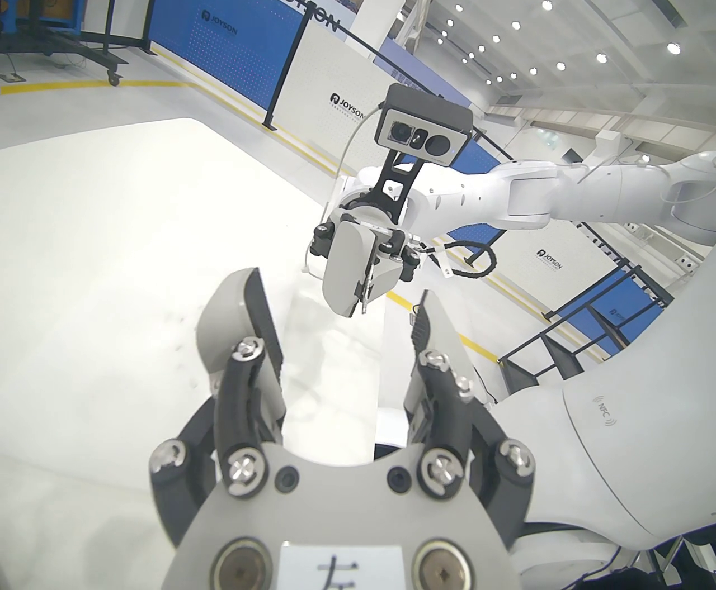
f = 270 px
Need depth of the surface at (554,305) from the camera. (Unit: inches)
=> 141.3
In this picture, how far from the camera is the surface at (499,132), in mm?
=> 5864
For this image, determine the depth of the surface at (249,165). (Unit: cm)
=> 60.8
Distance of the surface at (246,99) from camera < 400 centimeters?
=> Yes.
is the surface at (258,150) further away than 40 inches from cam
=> Yes.
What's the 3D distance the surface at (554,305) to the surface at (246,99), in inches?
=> 182.1
